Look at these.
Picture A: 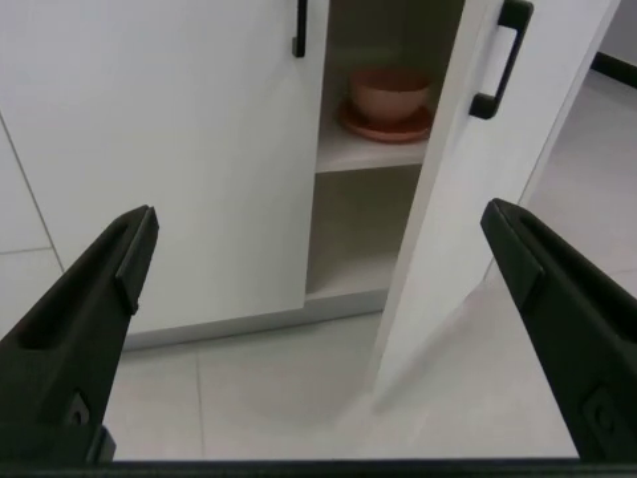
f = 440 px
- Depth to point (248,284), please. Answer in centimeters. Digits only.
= 72.8
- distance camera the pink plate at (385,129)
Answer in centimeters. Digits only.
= 72.8
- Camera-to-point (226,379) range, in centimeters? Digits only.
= 79.5
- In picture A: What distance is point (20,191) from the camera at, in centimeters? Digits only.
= 53.4
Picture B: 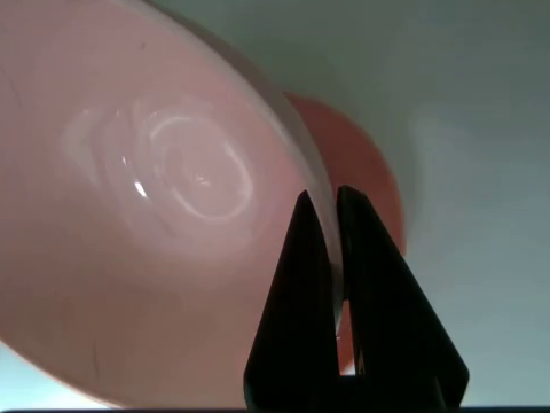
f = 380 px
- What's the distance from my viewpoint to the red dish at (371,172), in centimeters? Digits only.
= 17.9
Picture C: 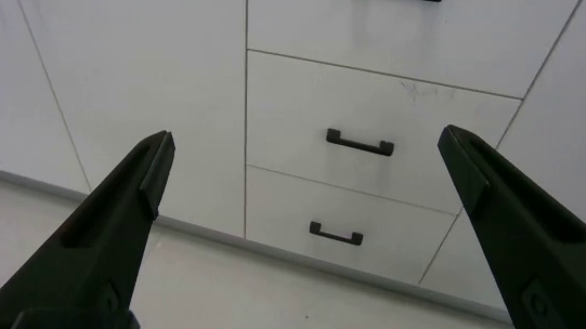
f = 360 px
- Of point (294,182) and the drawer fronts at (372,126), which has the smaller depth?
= drawer fronts at (372,126)
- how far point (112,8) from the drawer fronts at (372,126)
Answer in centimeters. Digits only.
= 42.8
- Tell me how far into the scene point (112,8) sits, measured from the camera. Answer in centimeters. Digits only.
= 52.4
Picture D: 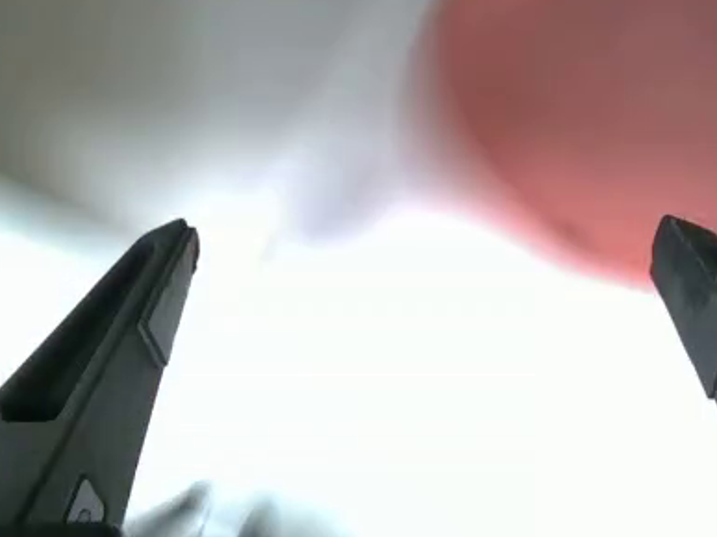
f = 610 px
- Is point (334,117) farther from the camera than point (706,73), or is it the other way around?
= point (334,117)
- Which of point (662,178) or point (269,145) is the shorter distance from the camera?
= point (662,178)
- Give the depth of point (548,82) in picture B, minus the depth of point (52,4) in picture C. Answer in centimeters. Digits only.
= -38.9
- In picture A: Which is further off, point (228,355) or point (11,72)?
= point (228,355)
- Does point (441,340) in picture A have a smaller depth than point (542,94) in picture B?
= no
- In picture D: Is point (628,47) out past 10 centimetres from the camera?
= yes
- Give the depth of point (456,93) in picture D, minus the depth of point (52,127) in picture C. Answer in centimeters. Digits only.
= -50.2
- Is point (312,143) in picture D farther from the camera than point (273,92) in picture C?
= no
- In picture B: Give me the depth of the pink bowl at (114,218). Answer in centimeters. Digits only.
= 17.9
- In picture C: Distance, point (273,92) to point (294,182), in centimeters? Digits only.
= 17.1
